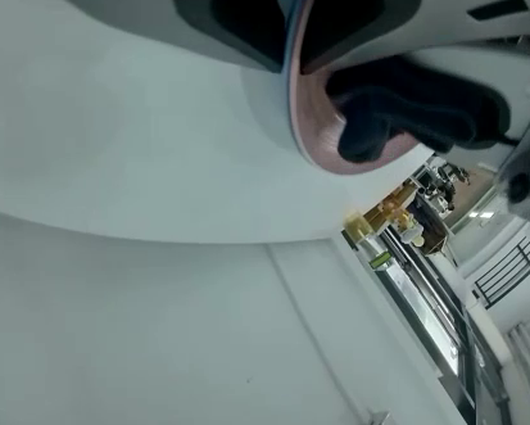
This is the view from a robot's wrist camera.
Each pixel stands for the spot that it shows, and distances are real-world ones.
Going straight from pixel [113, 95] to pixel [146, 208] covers 11.9 cm.
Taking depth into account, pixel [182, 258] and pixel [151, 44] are 31.7 cm apart.
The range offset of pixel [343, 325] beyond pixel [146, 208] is 27.1 cm.
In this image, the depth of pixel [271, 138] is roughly 17.7 cm.
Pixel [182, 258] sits 33.2 cm from the camera.
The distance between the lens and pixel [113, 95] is 9.2 cm.
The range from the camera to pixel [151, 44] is 7.6 cm.
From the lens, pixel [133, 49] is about 7.4 cm away.
